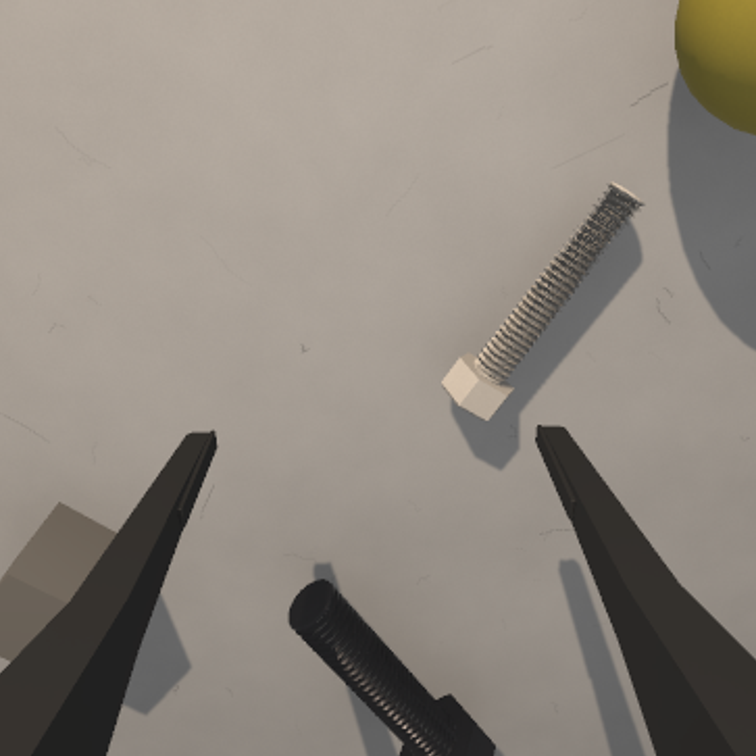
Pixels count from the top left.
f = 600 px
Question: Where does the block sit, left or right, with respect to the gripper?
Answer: Left.

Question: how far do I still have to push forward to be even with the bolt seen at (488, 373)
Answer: Approximately 3.7cm.

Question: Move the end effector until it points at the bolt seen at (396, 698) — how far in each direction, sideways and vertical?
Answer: Right: 0.6cm, then down: 13.3cm.

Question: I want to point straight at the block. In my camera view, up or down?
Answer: Down.

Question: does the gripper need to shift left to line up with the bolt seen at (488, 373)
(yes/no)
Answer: No.

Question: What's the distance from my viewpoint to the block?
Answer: Approximately 18.6cm.

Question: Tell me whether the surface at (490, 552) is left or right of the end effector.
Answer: Right.

